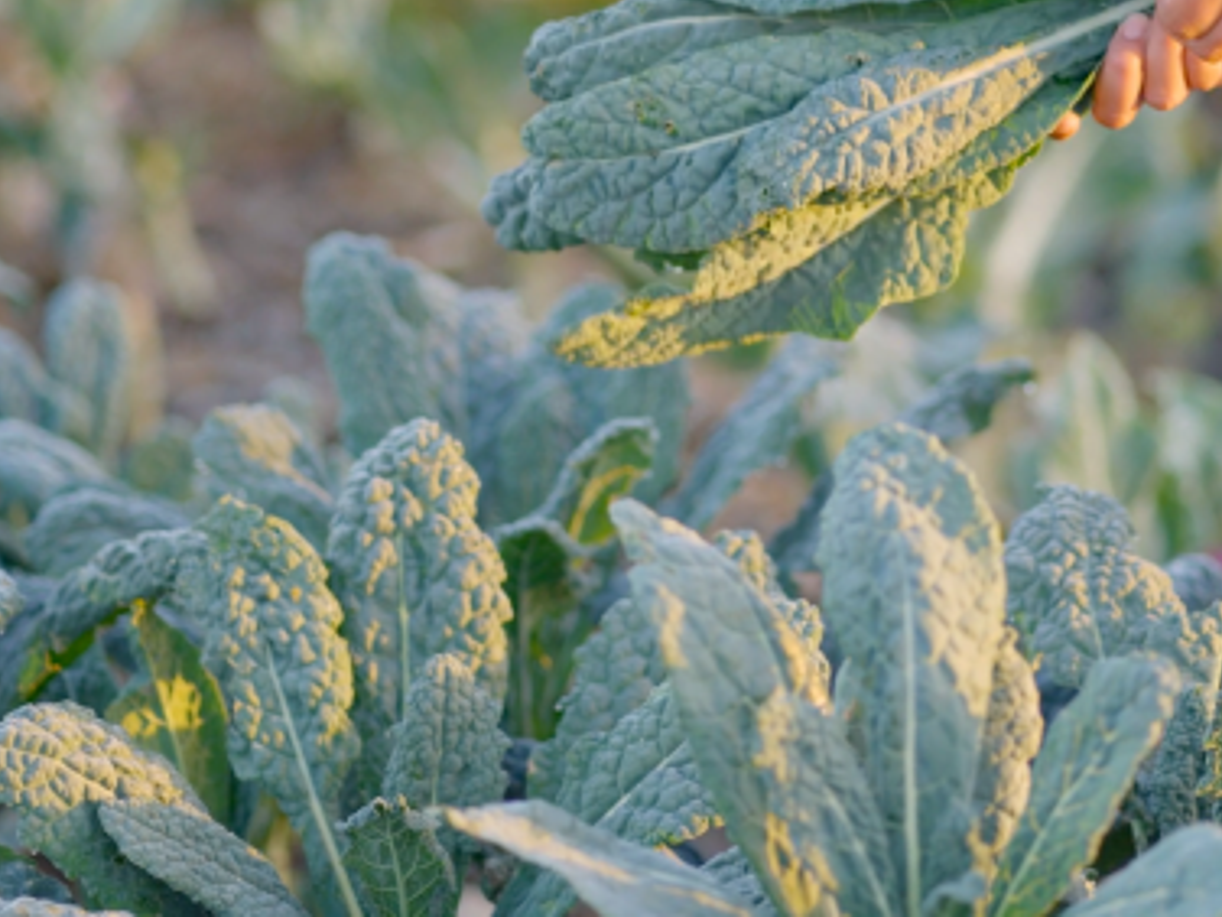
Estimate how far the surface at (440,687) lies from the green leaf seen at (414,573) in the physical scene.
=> The Euclidean distance from the green leaf seen at (414,573) to the surface at (440,687) measures 0.07 metres.
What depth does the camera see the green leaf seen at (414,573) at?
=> The green leaf seen at (414,573) is at a depth of 1.25 metres.
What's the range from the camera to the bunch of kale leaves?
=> The photo places the bunch of kale leaves at a depth of 1.16 metres.
